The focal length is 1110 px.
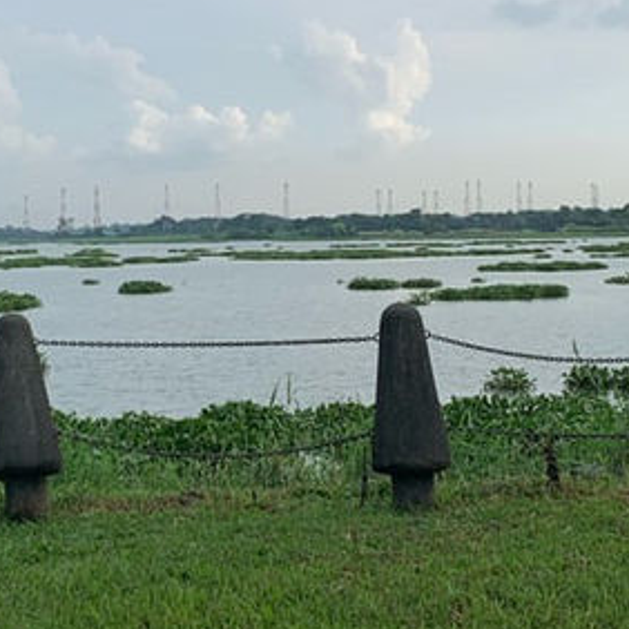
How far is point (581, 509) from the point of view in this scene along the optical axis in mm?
8200

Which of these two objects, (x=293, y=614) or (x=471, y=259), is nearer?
(x=293, y=614)

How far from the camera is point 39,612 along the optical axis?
5693 millimetres

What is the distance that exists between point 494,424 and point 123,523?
8933 millimetres

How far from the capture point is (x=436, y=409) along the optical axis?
27.9ft

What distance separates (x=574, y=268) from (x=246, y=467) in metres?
48.9

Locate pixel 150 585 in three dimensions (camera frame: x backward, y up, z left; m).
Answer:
(-6.18, -1.50, 0.92)

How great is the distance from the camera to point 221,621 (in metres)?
5.52

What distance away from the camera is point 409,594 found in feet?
19.6

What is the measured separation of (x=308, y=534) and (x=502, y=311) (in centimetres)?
3335

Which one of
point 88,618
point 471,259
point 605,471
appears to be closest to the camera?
point 88,618

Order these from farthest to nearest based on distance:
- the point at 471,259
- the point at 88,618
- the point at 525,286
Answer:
the point at 471,259
the point at 525,286
the point at 88,618

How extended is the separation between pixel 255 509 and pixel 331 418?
28.2ft

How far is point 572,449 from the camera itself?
13.8 m

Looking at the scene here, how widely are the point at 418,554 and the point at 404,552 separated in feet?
0.30

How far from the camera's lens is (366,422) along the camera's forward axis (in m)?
16.9

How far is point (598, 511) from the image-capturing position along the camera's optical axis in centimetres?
811

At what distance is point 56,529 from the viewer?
7931 millimetres

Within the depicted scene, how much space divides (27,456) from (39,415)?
0.31 m

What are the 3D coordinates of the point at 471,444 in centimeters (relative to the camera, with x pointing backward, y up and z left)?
(-1413, -161, -192)

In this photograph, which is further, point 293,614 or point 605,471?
point 605,471

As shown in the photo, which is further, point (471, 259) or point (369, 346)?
point (471, 259)

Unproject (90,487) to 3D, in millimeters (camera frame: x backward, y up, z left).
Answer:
(-11172, -1753, 2274)
